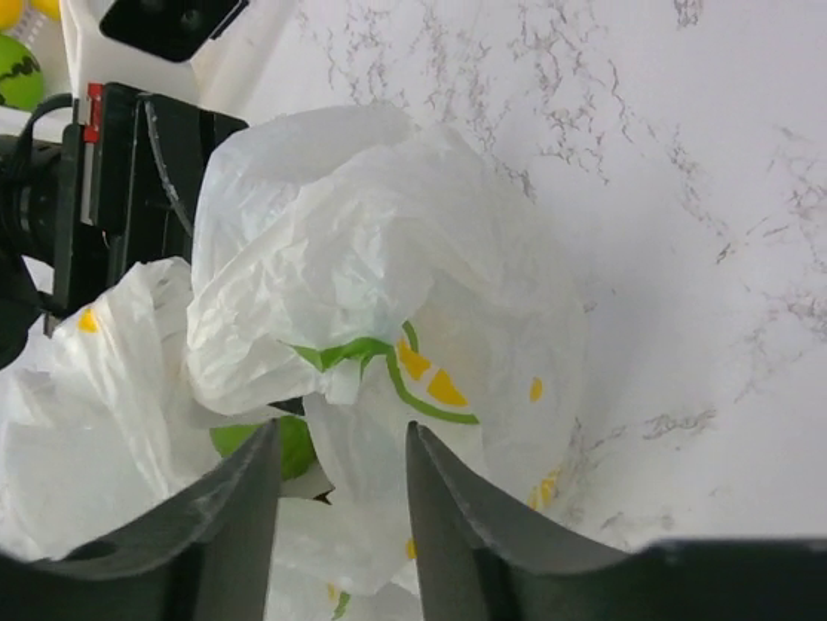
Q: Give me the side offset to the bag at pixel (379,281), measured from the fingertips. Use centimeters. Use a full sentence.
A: The TCP must translate sideways to align with the bag at pixel (379,281), by 1.0 centimeters right.
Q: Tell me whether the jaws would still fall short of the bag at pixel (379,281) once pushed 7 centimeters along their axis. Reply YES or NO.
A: NO.
